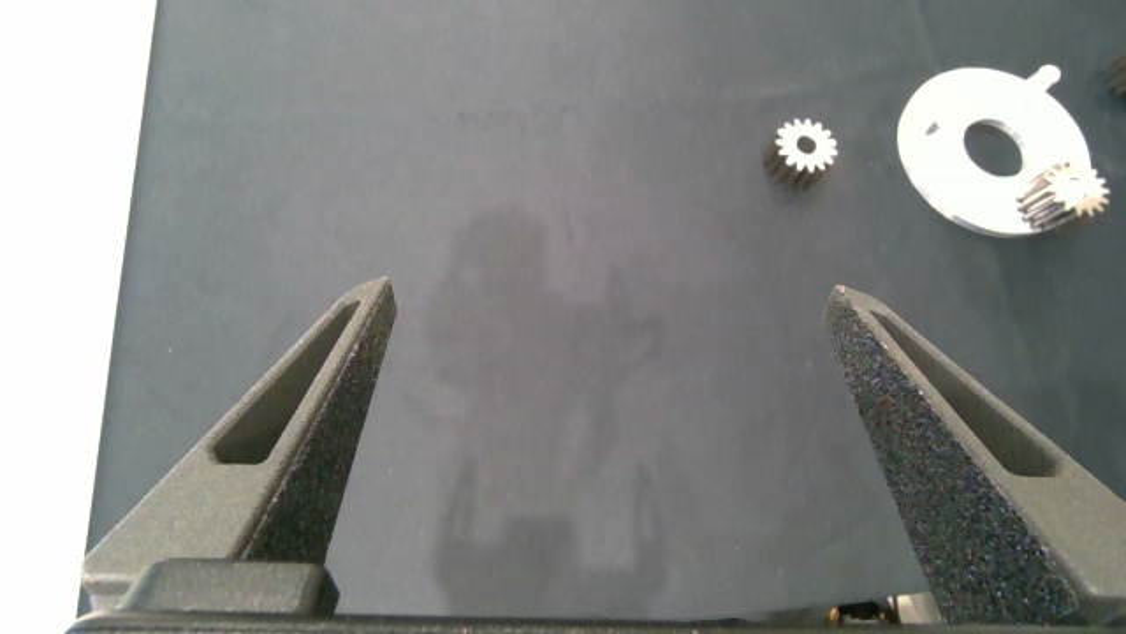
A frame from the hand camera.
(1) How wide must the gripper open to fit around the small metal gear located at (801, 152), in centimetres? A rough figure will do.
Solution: roughly 5 cm
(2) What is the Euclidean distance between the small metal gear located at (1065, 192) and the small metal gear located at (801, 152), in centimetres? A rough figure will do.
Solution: roughly 17 cm
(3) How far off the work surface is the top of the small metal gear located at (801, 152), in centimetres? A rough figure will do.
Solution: roughly 2 cm
